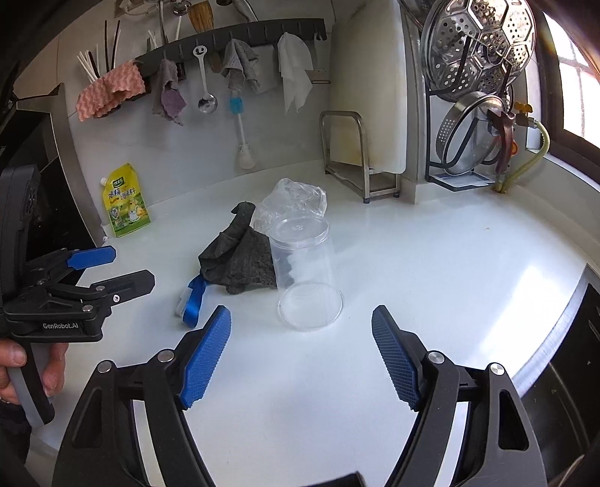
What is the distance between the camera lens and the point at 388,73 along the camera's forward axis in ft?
0.814

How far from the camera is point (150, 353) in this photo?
20.2 centimetres

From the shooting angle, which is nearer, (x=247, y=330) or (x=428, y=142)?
(x=247, y=330)

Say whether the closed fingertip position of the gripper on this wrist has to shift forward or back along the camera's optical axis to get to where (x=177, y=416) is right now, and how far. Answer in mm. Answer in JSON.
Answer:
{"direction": "back", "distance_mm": 83}

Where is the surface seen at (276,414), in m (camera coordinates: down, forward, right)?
(0.125, 0.150, -0.020)

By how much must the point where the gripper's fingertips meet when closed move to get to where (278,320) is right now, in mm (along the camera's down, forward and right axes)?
(29, 99, -24)

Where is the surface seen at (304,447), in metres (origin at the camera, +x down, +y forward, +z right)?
(0.140, 0.126, 0.002)

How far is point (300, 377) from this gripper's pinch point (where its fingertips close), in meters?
0.080

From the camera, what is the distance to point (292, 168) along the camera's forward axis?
560 millimetres

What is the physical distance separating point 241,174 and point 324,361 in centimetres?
49.5

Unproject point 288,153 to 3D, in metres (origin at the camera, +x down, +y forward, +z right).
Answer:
(-0.257, 0.542, -0.031)

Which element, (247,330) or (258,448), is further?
(247,330)

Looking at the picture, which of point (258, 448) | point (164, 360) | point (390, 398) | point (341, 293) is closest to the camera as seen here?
point (164, 360)

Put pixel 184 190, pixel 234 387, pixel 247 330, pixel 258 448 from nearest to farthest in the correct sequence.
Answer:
pixel 258 448, pixel 234 387, pixel 247 330, pixel 184 190

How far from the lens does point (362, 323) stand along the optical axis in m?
0.212

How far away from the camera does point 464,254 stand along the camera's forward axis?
263mm

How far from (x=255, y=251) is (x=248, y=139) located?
0.370 m

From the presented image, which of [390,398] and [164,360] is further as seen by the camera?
[390,398]

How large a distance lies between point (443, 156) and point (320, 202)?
0.256 meters

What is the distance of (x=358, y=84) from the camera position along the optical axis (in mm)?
324

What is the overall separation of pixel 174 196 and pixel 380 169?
0.490 m

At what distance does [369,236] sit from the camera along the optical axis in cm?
32.6

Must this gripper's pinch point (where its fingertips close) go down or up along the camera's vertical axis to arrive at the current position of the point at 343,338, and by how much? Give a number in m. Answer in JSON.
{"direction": "down", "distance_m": 0.039}

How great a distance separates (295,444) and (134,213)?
608 millimetres

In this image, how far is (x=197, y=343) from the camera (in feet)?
0.267

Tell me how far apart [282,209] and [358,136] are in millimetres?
229

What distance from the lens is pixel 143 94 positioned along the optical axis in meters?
0.334
